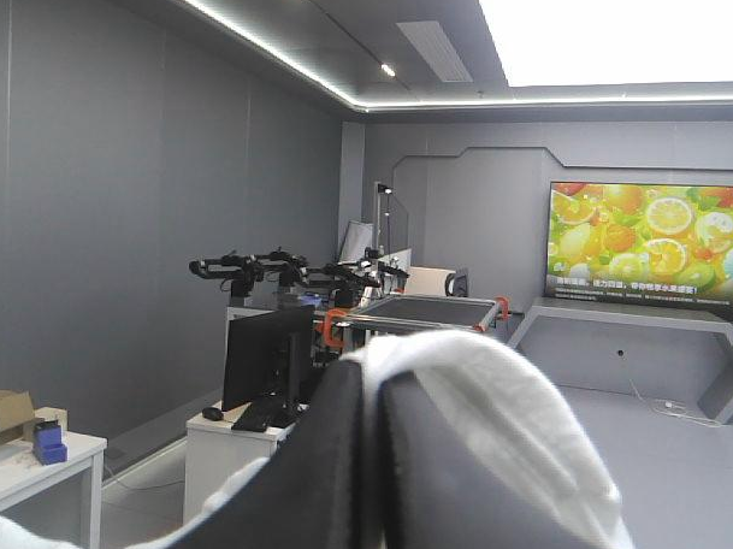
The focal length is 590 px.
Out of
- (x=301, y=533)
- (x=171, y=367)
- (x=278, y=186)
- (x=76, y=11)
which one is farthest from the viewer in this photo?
(x=278, y=186)

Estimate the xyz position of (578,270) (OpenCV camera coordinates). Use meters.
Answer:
(1.980, -0.043, 5.620)

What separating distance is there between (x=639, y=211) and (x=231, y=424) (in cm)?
431.9

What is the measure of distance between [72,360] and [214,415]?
93.2 cm

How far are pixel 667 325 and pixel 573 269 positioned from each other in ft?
3.14

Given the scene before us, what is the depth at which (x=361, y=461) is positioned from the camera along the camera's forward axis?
0.320ft

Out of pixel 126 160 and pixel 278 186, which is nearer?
pixel 126 160

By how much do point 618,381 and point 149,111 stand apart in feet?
14.26

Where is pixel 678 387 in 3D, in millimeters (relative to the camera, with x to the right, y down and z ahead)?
(2631, 946, 5161)

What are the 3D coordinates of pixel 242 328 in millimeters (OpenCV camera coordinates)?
(-502, 216, 2414)

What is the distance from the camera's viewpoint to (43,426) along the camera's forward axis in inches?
86.94

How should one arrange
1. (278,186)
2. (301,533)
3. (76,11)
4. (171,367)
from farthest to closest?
(278,186)
(171,367)
(76,11)
(301,533)

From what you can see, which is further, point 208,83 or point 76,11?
point 208,83

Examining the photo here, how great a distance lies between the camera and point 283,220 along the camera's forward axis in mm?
5047

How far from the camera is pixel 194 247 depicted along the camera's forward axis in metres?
3.89

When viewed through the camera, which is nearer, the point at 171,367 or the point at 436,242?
the point at 171,367

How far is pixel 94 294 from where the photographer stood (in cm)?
310.1

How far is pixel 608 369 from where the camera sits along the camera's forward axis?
17.432ft

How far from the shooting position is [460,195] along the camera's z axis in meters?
5.89

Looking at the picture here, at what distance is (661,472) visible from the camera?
391.6cm

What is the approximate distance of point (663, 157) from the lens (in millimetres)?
5184

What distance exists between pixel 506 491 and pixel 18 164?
9.802 feet

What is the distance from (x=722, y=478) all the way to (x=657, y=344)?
150.4 centimetres
